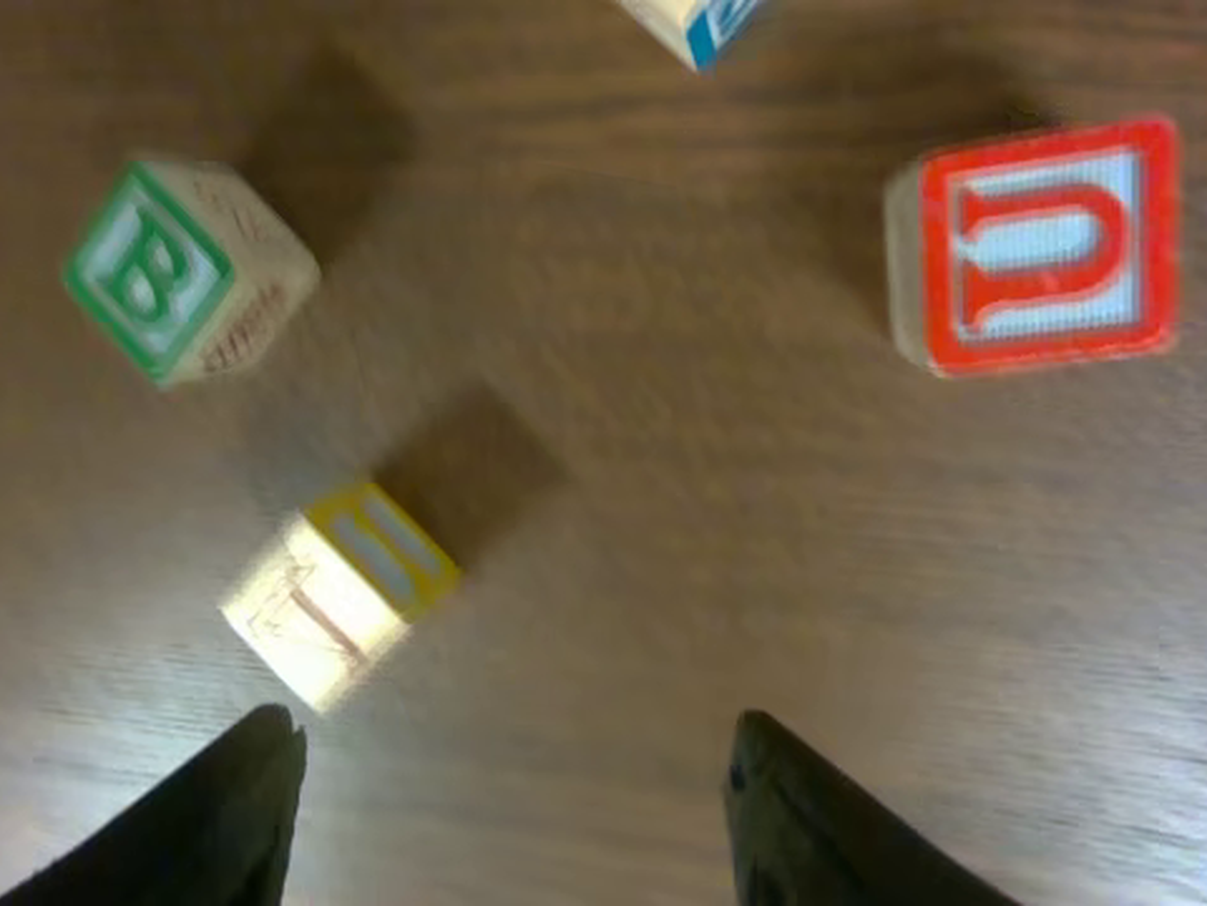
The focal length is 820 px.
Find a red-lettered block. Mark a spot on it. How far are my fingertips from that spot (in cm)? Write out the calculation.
Where the fingertips would meet: at (506, 750), depth ≈ 9.5 cm
Red-lettered block: at (1032, 222), depth ≈ 11.0 cm
Ahead = object depth - fingertip depth = 11.0 - 9.5 = 1.5 cm
Right of the fingertips ≈ 7.1 cm
Down from the fingertips ≈ -6.6 cm
Straight-line distance = √(ahead² + right² + down²) = √(1.5² + 7.1² + (-6.6)²) = 9.8 cm
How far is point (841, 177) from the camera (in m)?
0.144
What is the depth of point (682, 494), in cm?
16.4
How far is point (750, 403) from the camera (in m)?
0.157
